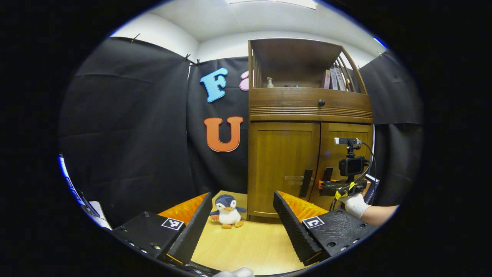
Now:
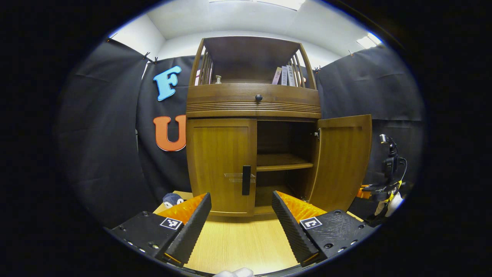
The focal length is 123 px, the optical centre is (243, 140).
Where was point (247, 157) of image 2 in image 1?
[309, 161]
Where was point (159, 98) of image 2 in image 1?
[208, 100]
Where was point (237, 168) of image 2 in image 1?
[298, 171]
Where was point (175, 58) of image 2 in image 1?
[219, 60]
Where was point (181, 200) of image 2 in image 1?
[234, 201]
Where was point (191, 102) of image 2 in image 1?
[255, 105]
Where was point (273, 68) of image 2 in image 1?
[321, 71]
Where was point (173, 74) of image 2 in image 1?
[220, 76]
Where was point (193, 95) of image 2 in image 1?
[256, 98]
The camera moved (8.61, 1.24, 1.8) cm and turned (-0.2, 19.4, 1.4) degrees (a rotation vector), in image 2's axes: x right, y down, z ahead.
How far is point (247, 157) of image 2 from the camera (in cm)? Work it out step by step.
Match in image 1: (309, 161)
Lens distortion: too large to triangulate
Depth by eye ≈ 47.1 cm
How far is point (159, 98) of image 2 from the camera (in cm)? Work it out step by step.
Match in image 1: (208, 100)
Lens distortion: too large to triangulate
Depth by eye ≈ 75.9 cm
